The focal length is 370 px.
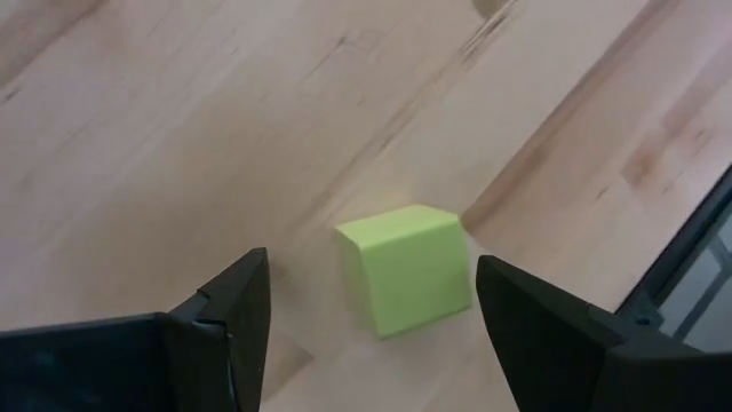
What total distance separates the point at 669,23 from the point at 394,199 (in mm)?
147

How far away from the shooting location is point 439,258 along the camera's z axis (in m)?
0.106

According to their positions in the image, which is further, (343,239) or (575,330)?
(343,239)

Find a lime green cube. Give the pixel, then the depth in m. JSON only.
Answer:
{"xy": [407, 269], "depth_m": 0.103}

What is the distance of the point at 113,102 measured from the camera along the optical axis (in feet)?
0.326

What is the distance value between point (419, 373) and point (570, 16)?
14.9 centimetres

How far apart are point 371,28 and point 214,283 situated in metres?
0.090

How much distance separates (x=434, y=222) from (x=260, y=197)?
0.175ft

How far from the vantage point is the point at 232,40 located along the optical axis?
10.6 centimetres

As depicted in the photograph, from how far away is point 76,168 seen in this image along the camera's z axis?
98 mm

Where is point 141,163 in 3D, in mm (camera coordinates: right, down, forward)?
(-64, -13, 103)

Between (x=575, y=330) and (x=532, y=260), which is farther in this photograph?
(x=532, y=260)

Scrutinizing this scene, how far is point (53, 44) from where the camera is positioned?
3.69 inches

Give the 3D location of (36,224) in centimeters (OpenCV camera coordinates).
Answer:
(-8.8, 0.4, 9.7)

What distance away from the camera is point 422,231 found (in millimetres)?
103

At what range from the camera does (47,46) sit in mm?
93

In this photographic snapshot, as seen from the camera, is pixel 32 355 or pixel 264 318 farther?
pixel 264 318

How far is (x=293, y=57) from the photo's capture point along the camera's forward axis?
0.368 ft
